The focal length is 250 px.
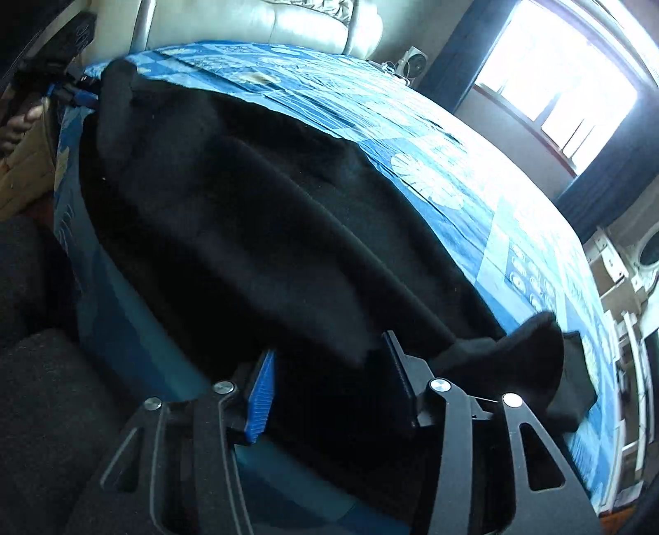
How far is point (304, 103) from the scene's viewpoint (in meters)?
0.36

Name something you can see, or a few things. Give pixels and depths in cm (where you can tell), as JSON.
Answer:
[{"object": "blue patterned cover", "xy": [473, 181], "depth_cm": 43.1}, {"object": "bright window", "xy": [568, 86]}, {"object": "cream sofa", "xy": [263, 24]}]

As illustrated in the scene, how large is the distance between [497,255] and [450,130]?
662 millimetres

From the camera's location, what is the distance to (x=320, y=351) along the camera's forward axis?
0.361 feet

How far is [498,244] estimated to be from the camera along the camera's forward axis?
30.4 centimetres

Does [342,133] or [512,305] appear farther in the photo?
[342,133]

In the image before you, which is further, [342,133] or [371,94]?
[371,94]

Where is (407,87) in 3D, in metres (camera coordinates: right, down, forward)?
(0.464, -1.175, 1.189)

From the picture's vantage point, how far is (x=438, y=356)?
5.01 inches

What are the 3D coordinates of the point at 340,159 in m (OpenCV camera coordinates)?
(0.007, -0.110, 0.219)

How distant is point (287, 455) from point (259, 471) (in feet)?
0.05

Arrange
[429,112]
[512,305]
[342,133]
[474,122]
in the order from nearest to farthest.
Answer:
1. [512,305]
2. [342,133]
3. [429,112]
4. [474,122]

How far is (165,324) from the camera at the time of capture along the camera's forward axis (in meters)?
0.11

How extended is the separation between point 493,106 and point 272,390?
3.20m

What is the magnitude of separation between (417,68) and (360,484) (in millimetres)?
2996

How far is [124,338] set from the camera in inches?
3.68

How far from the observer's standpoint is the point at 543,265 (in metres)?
0.35

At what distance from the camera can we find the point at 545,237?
47.8cm
